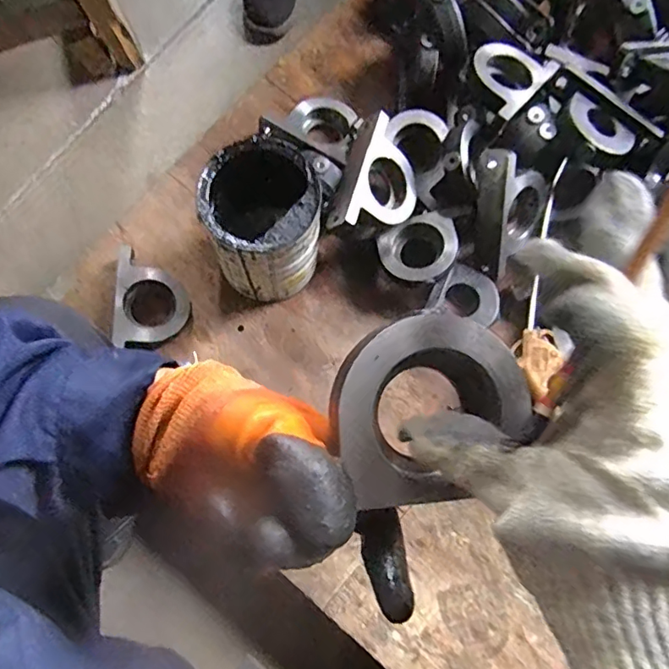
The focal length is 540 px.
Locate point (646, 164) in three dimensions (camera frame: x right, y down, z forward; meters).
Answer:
(0.394, -0.212, 0.723)

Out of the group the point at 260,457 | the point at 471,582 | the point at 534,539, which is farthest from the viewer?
the point at 471,582

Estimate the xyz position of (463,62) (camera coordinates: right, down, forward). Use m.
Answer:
(0.158, -0.333, 0.707)

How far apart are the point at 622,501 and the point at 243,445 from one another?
14.6 cm

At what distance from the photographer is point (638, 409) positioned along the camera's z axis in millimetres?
174

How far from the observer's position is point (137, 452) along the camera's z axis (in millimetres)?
260

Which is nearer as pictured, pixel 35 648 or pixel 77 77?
pixel 35 648

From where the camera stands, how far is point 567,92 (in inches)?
27.25

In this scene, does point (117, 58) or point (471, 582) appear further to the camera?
point (117, 58)

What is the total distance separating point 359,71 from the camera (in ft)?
2.649

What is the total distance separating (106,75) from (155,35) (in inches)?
7.16

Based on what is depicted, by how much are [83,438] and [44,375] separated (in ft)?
0.118

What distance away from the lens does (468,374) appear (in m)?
0.271

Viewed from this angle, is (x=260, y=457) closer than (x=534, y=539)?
No

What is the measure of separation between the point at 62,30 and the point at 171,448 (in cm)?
83.8

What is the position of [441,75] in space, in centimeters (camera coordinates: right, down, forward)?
(13.3, -32.1, 71.4)

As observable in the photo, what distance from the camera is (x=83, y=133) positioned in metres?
0.880

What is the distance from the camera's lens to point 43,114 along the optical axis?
86.5 centimetres

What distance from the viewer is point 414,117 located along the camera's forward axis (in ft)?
2.299

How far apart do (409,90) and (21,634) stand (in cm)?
71.8

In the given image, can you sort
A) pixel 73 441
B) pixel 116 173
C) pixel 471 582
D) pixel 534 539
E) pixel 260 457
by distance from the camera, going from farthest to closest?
pixel 116 173 → pixel 471 582 → pixel 73 441 → pixel 260 457 → pixel 534 539

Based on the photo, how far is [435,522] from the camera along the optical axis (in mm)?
634

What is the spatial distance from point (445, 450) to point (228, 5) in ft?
3.116
